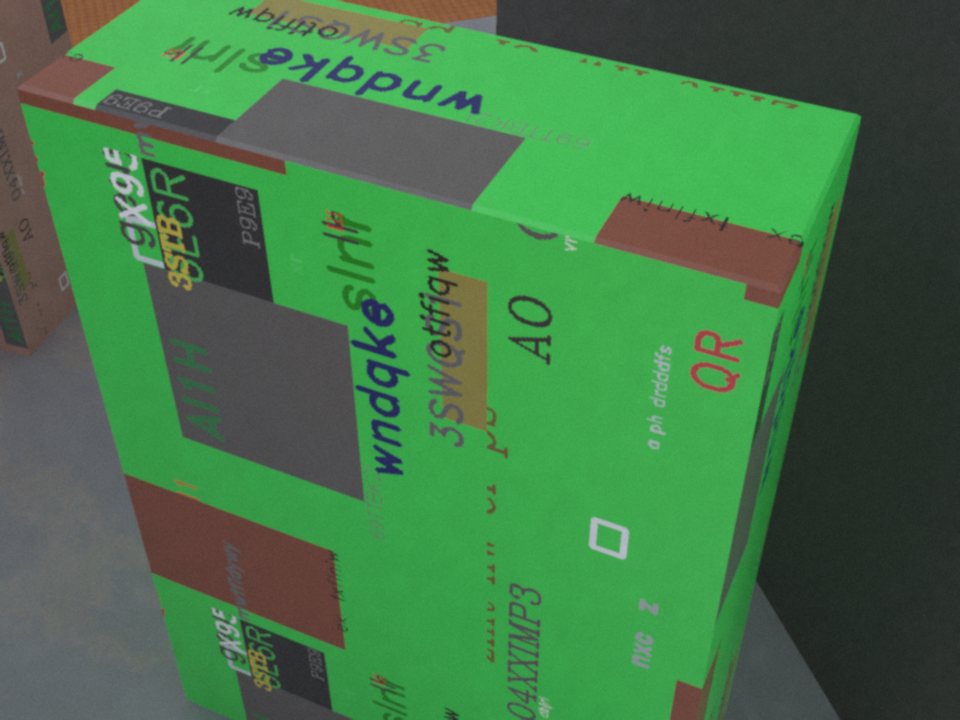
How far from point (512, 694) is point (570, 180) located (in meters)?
0.138

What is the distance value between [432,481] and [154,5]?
0.115 meters

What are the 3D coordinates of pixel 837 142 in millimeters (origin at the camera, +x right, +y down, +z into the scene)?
(64, -39, 227)

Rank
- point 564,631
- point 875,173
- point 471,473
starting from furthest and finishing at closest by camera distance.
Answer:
point 875,173 > point 564,631 > point 471,473

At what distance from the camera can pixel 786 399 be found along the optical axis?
0.259m

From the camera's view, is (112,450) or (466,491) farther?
(112,450)

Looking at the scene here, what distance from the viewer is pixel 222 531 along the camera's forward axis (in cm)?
31.2

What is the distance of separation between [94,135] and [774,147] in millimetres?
126

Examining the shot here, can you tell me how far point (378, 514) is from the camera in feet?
0.917

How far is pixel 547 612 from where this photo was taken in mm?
275

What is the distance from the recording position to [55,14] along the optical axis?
1.525ft

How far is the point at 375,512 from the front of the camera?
27.9 cm

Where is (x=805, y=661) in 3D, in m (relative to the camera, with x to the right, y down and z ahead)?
(0.100, 0.093, 0.392)

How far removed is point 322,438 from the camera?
0.888ft

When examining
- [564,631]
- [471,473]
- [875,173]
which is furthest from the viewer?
[875,173]

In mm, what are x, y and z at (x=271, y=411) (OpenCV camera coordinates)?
(-45, 11, 273)

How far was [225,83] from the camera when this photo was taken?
0.243 meters

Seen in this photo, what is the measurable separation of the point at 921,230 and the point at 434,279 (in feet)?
0.402

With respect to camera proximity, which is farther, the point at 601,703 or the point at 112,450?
the point at 112,450

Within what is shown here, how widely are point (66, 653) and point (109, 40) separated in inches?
8.48

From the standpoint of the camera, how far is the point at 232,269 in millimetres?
249

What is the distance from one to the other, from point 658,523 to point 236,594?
133mm

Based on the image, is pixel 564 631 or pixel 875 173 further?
pixel 875 173
